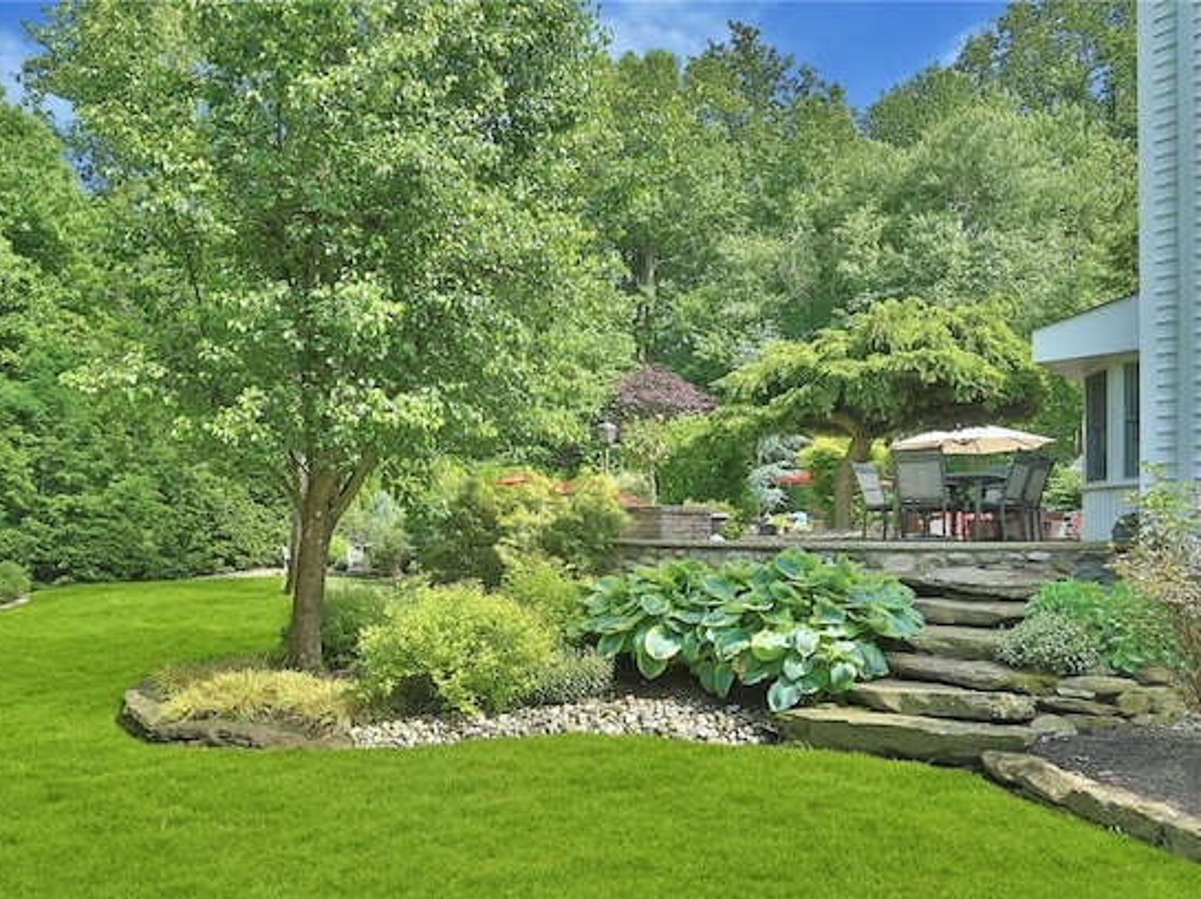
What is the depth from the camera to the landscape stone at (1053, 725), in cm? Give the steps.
Edge pixels: (1029, 725), (1076, 725)
True size across the line of sight ~ 26.1 cm
Apparent size = 1076 - 1029 = 47 px
Focal length ~ 1000 px
Distance from the camera = focal length * true size / apparent size = 1000 * 26.1 / 47 = 555.3 cm
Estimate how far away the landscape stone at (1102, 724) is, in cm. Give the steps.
Edge pixels: (1070, 719), (1128, 722)
True size across the line of sight ~ 32.4 cm
Apparent size = sqrt((1128 - 1070)**2 + (722 - 719)**2) = 58 px
Distance from the camera = focal length * true size / apparent size = 1000 * 32.4 / 58 = 558.6 cm
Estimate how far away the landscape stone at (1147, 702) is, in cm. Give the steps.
Edge pixels: (1115, 708), (1186, 707)
True size across the line of sight ~ 40.0 cm
Apparent size = sqrt((1186 - 1115)**2 + (708 - 707)**2) = 71 px
Distance from the camera = focal length * true size / apparent size = 1000 * 40.0 / 71 = 563.4 cm
